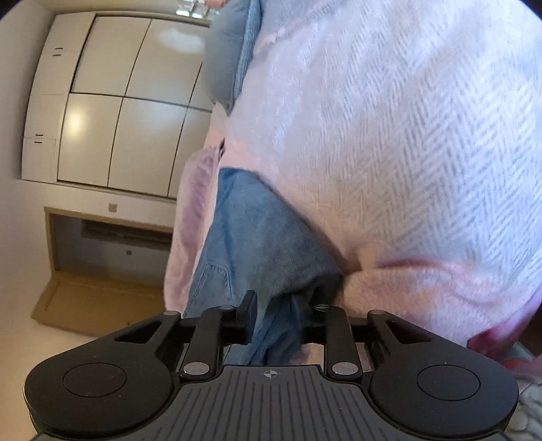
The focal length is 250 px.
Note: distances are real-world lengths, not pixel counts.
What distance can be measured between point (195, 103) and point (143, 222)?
1.263 meters

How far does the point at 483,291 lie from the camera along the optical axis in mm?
73

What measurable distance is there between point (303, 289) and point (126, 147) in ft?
8.088

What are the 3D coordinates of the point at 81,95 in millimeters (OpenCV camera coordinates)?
(-1811, -1354, 1628)

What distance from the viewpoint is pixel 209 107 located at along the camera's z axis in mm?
2040

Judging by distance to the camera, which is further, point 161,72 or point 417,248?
point 161,72

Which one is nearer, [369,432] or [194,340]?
[369,432]

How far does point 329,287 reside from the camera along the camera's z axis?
13.2 cm

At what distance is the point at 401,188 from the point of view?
0.341 ft

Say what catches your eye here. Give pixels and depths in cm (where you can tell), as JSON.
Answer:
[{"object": "jeans", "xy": [257, 237]}, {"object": "white herringbone throw", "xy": [406, 118], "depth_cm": 9.8}]

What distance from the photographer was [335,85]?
160 mm

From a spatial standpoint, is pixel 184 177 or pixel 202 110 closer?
pixel 184 177

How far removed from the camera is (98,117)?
1789 millimetres

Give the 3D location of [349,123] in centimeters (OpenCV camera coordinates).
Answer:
(5.0, -7.0, 14.2)

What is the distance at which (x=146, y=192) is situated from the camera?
223.2 centimetres

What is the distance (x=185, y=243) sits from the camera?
0.872m

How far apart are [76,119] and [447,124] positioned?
277.5 centimetres

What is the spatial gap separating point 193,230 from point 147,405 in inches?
33.54
